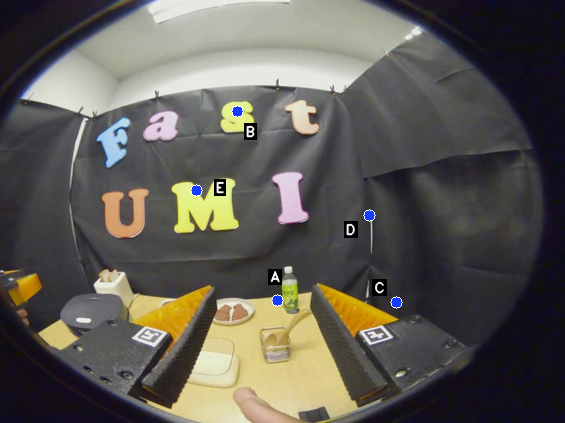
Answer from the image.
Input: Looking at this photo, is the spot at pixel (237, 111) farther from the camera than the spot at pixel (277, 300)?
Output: yes
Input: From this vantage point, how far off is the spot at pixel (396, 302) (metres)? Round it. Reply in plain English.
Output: Maybe 0.79 meters.
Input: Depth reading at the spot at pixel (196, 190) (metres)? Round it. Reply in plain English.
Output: I'd estimate 0.91 meters.
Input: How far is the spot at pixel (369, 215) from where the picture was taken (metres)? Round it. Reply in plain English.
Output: Approximately 1.02 meters.
